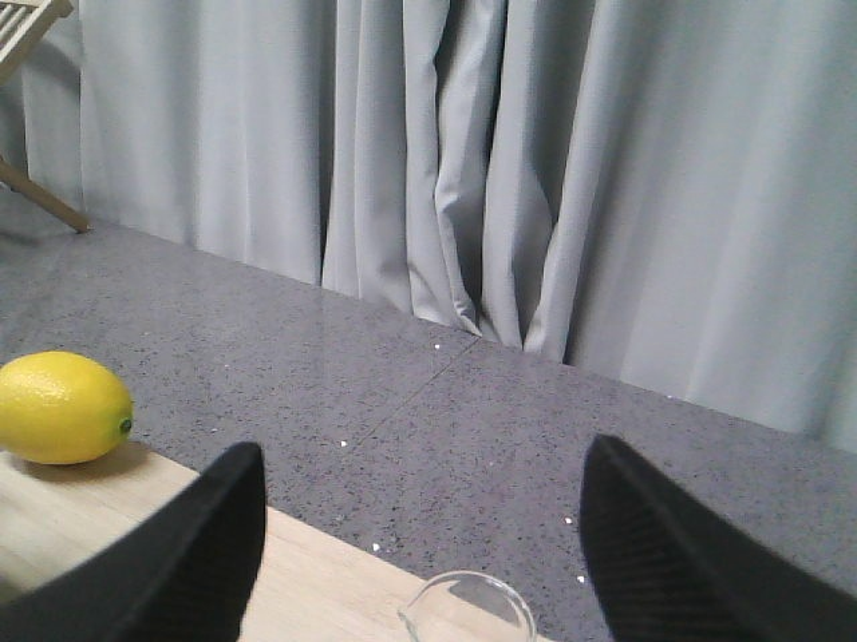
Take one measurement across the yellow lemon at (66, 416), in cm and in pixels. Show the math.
True size ≈ 6.3 cm
Endpoints: (66, 352), (66, 463)
Size in the image = 463 - 352 = 111 px
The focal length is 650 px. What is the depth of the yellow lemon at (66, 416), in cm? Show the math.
Depth = focal length × true size / size in the image = 650 × 6.3 / 111 = 36.9 cm
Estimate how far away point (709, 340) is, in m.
0.555
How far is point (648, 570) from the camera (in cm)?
8.8
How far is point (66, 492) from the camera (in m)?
0.369
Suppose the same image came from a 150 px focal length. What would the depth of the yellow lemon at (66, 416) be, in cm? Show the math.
Depth = focal length × true size / size in the image = 150 × 6.3 / 111 = 8.5 cm
